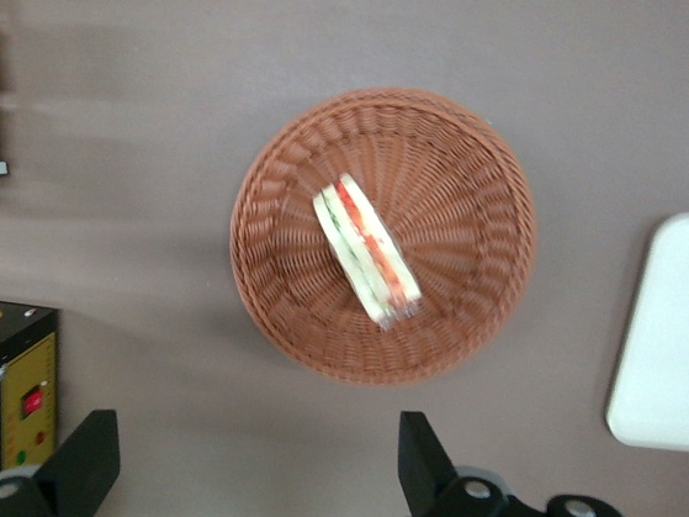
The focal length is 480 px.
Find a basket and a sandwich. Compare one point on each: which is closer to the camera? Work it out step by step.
Basket: at (467, 209), depth ≈ 49.3 cm
Sandwich: at (366, 253), depth ≈ 42.7 cm
Depths: 42.7 < 49.3
Closer: sandwich
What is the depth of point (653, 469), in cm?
56.6
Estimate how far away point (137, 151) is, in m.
0.508
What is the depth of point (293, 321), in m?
0.512
